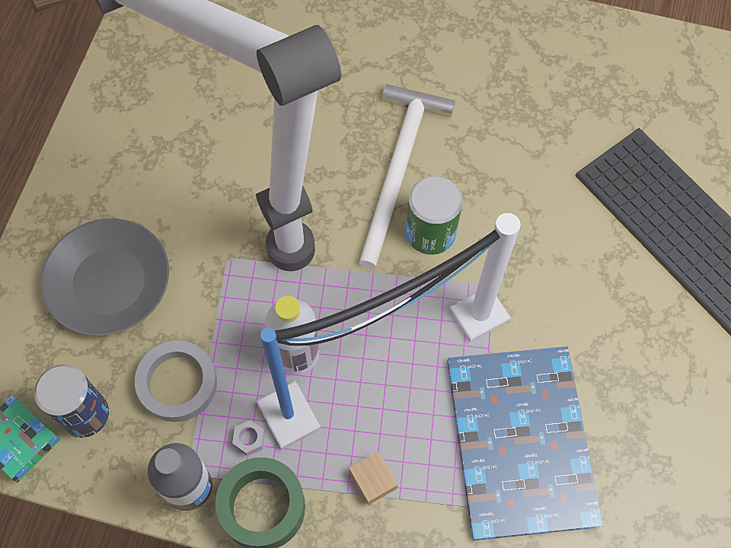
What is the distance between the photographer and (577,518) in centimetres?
125.5

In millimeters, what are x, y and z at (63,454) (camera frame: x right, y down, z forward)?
(-403, 240, 1303)

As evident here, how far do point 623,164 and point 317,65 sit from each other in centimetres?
75.9

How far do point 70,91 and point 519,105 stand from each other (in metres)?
0.70

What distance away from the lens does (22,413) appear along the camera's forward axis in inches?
51.09

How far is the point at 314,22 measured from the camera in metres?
1.59

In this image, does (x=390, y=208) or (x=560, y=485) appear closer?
(x=560, y=485)

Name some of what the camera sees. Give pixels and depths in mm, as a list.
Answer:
- can (71, 400): 1207 mm
- nut (244, 429): 1300 mm

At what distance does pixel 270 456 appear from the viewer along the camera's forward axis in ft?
4.27

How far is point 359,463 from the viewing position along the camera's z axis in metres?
1.27

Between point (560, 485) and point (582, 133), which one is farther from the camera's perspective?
point (582, 133)

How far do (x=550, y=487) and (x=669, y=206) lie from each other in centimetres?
46.0

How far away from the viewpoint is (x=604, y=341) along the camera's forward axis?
137.1 cm

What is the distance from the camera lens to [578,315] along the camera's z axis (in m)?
1.39

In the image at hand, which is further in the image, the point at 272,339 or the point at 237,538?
the point at 237,538

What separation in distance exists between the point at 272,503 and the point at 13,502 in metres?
1.10

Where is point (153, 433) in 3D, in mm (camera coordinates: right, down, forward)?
(-285, 215, 1315)

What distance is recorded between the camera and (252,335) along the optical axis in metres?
1.37
